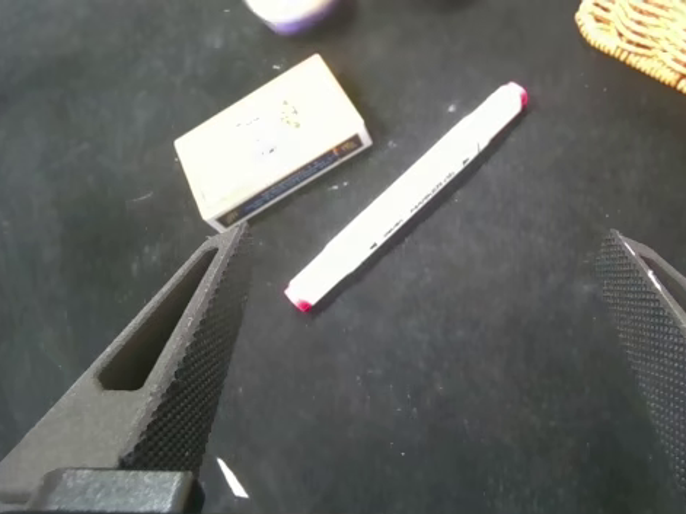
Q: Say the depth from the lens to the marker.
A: 22.3 cm
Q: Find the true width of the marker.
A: 1.7 cm
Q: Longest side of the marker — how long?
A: 15.0 cm
